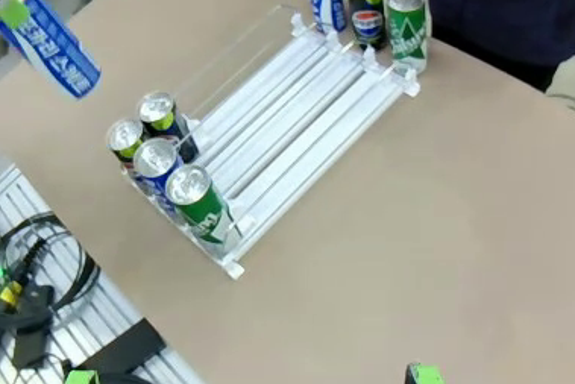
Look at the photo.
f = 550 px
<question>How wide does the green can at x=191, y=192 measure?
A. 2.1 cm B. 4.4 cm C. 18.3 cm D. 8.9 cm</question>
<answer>B. 4.4 cm</answer>
